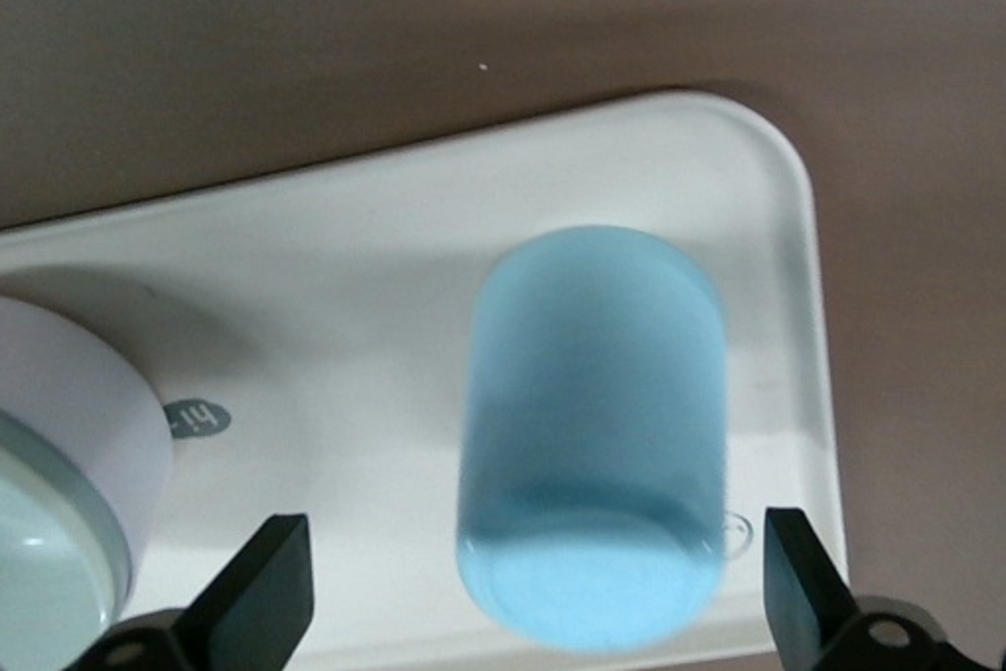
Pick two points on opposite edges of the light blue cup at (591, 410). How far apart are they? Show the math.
Actual size ≈ 10.2 cm
Edges: (591, 227), (591, 652)
Size in pixels = 652 - 227 = 425 px
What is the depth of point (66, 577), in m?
0.243
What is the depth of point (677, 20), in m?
0.187
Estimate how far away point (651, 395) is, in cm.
16.4
